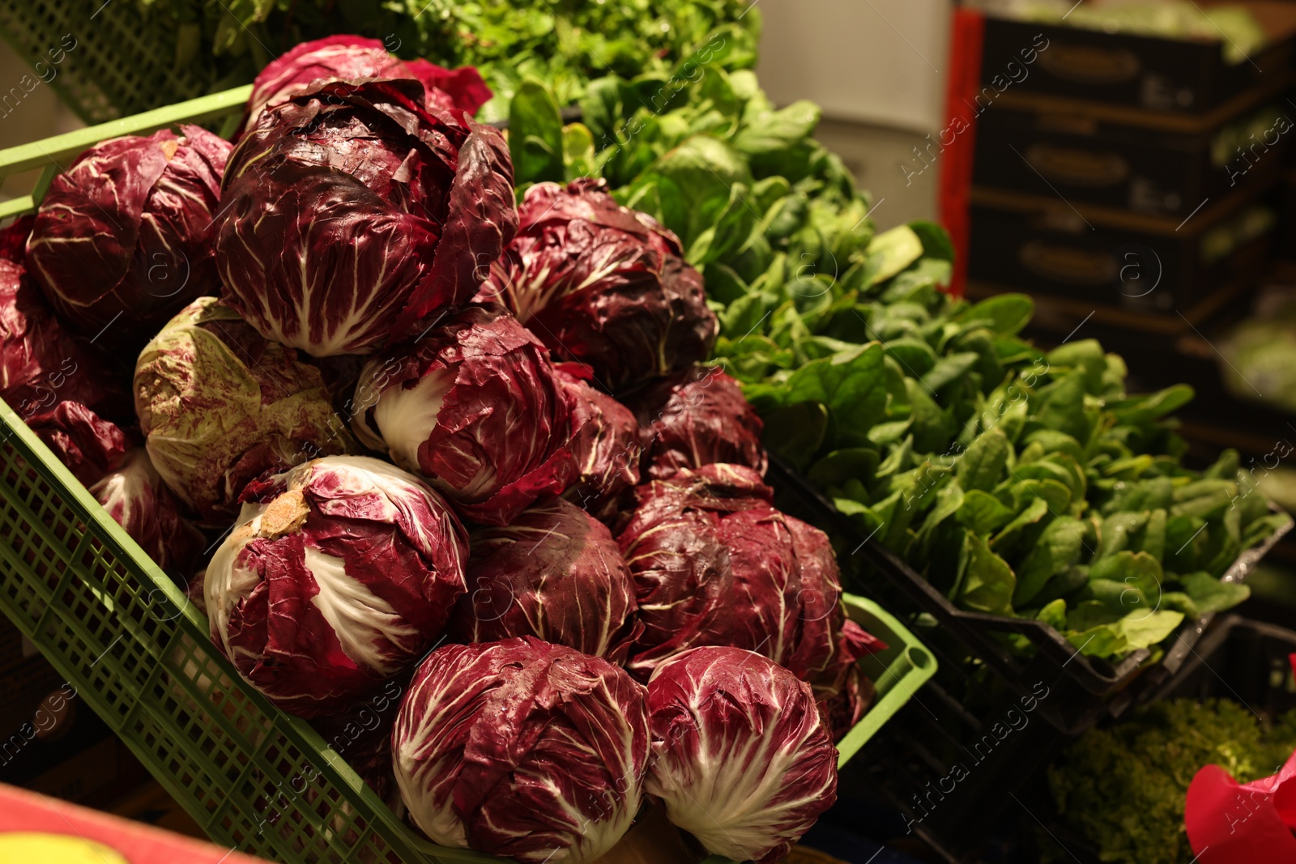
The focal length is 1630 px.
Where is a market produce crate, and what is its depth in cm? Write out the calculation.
Location: (1119, 250)
Opposite edges: (971, 245), (1264, 253)
Size in pixels = sqrt((1264 - 971)**2 + (253 - 245)**2) = 293 px
True size ~ 38.0 cm
Distance from the camera = focal length * true size / size in pixels = 1630 * 38.0 / 293 = 211.4 cm
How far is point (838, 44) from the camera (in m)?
2.051
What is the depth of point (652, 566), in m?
0.840
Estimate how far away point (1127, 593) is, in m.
1.007
